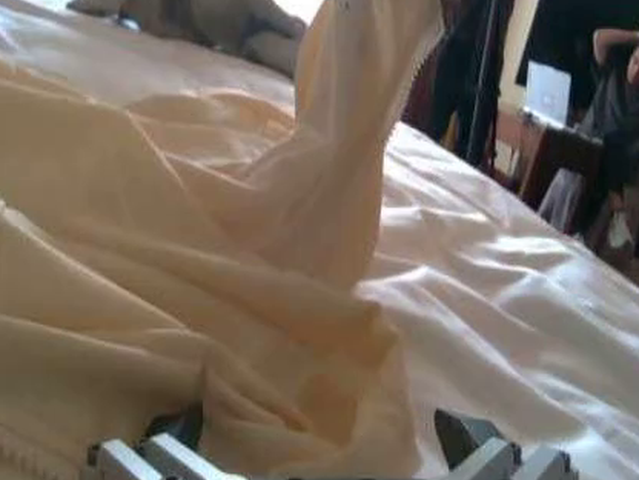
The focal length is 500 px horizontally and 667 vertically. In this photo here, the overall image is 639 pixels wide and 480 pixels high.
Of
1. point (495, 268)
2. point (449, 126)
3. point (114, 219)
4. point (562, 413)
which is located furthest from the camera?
point (449, 126)

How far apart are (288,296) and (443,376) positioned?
133 mm

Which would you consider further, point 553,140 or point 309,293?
point 553,140

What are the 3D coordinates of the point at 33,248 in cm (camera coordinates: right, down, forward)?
(-11.0, 0.2, 18.5)

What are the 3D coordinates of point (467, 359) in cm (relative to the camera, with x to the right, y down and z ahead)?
(10.0, 6.1, 34.2)

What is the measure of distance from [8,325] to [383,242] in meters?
0.338

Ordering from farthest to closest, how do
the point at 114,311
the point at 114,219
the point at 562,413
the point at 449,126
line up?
1. the point at 449,126
2. the point at 562,413
3. the point at 114,219
4. the point at 114,311

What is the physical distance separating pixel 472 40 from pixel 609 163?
133.5 cm

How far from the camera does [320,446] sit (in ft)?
0.680

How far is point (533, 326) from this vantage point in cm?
42.8

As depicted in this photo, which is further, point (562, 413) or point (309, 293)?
point (562, 413)

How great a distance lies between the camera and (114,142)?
242mm

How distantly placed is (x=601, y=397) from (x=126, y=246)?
0.340 metres

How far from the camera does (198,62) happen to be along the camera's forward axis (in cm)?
98.3

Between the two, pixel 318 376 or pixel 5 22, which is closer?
pixel 318 376

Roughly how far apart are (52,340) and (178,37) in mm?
1245

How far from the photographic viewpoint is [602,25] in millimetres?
3586

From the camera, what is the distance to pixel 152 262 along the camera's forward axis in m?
0.227

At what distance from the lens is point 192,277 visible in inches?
9.11

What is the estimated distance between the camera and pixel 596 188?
3335 millimetres

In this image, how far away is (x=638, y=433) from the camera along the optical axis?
344 millimetres

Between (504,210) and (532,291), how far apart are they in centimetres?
26.6

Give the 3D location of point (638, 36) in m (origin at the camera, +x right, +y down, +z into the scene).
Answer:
(2.029, -0.972, 3.289)
